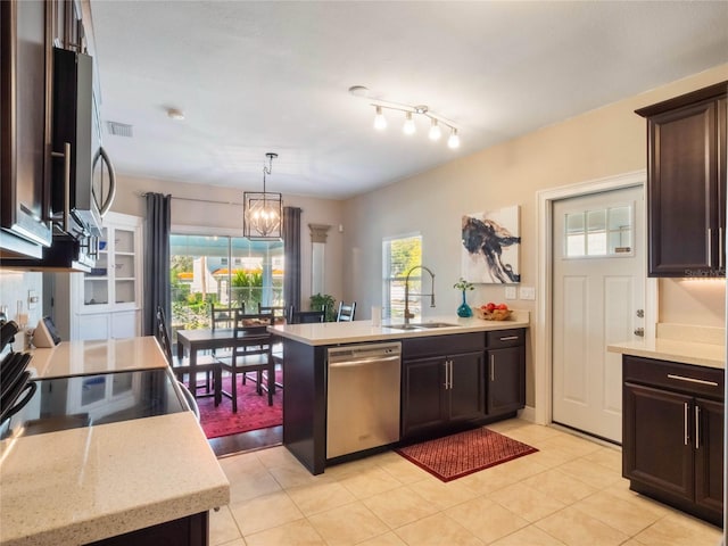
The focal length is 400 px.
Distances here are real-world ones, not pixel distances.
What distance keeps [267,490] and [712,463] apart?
248 centimetres

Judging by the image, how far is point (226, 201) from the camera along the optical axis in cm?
604

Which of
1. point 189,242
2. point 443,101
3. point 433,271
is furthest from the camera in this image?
point 189,242

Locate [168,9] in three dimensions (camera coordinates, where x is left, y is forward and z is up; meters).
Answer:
(1.00, 2.08, 1.36)

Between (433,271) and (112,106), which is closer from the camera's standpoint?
(112,106)

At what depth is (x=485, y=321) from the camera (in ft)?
12.9

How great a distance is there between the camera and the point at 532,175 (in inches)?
149

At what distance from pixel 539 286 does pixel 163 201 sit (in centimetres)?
482

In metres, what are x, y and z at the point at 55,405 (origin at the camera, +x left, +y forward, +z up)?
(1.05, 1.38, -0.45)

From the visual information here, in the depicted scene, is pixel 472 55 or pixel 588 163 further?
pixel 588 163

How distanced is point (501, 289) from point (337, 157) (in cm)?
231

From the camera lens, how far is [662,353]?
2340mm

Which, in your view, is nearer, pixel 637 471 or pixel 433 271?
pixel 637 471

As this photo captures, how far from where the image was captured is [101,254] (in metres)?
5.00

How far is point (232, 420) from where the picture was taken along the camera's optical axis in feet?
12.4

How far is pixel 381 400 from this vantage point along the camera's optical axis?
2.98m

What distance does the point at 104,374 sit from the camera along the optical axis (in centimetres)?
184

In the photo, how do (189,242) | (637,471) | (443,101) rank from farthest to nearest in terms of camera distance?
(189,242)
(443,101)
(637,471)

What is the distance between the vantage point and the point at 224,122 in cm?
357

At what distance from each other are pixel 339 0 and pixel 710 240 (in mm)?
2445

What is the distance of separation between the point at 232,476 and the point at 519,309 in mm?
2841

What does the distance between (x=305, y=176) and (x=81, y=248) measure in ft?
13.8

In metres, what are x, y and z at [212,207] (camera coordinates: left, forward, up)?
(2.24, 5.96, 0.96)
